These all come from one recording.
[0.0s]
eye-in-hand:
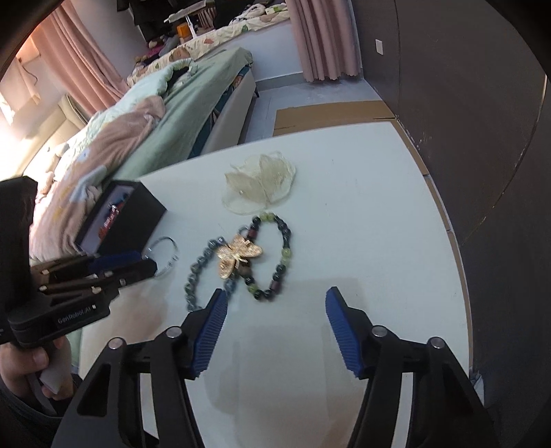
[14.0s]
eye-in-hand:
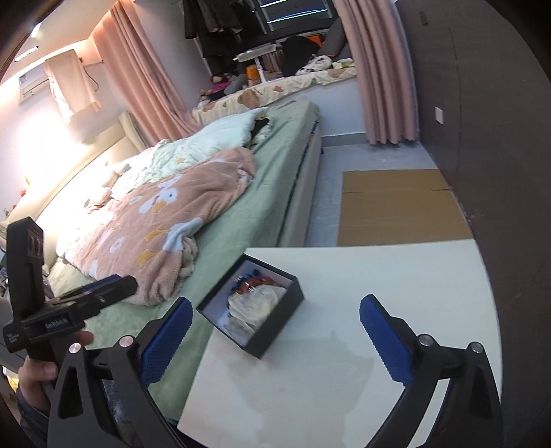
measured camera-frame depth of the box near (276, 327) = 27cm.
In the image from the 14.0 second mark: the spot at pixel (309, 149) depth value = 110cm.
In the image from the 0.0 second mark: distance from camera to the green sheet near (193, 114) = 55cm.
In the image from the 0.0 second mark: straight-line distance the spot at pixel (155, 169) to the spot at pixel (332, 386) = 50cm.
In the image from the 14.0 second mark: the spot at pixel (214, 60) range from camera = 152cm.
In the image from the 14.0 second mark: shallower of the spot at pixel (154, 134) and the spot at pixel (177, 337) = The spot at pixel (177, 337).
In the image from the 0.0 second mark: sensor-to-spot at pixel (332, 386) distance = 11cm.
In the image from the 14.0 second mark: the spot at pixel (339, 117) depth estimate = 145cm.
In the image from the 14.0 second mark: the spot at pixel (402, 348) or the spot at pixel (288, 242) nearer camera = The spot at pixel (402, 348).
